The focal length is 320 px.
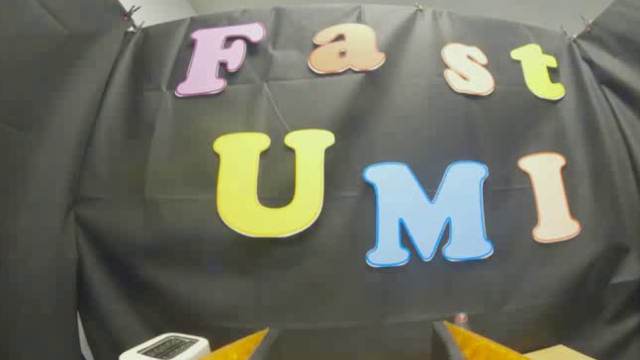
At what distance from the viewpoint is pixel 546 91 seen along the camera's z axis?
924 mm

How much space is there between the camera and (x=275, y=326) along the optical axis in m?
0.764

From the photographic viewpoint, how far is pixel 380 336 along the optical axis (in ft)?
2.443

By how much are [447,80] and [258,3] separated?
6.946 feet

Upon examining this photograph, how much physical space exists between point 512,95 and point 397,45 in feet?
1.512

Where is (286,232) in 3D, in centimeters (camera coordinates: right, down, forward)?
(-9.0, 15.7, 81.8)

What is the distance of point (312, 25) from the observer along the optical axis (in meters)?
1.072

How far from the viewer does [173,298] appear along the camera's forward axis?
2.555 feet

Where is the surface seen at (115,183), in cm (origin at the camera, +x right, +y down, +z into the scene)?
(-65.6, 0.5, 85.7)

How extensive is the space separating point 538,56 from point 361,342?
53.70 inches

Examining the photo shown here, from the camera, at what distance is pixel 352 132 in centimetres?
90.8

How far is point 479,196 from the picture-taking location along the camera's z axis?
0.820 meters

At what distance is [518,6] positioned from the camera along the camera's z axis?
6.101 feet

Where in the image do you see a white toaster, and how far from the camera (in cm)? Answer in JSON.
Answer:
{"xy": [164, 353], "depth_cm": 50.6}

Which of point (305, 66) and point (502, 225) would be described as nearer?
point (502, 225)

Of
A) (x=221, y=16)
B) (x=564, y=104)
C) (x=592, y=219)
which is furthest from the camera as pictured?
(x=221, y=16)

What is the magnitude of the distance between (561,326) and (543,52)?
3.961 feet

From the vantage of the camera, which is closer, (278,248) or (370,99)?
(278,248)
